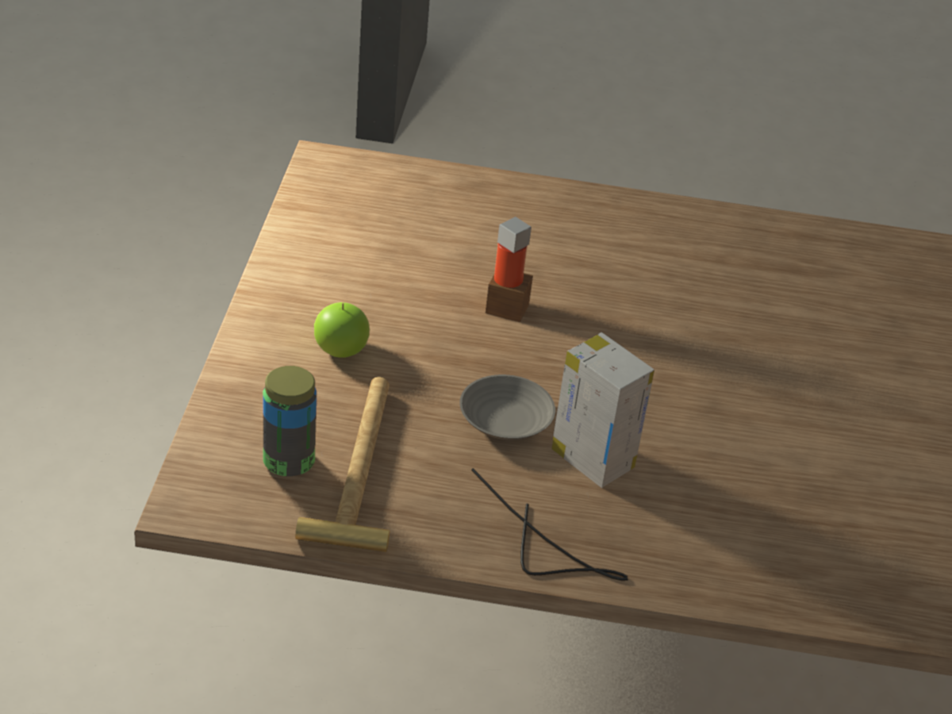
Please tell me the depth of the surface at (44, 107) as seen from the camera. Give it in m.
The depth is 4.06 m.
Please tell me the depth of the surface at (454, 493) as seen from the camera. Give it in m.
The depth is 2.00 m.
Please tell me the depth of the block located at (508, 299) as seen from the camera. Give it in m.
The depth is 2.26 m.
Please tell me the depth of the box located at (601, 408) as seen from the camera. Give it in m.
The depth is 1.97 m.
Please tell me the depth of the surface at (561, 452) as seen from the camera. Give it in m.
The depth is 2.07 m.
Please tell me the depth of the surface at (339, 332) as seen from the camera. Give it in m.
The depth is 2.14 m.
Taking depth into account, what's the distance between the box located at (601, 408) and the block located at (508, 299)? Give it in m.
0.35 m
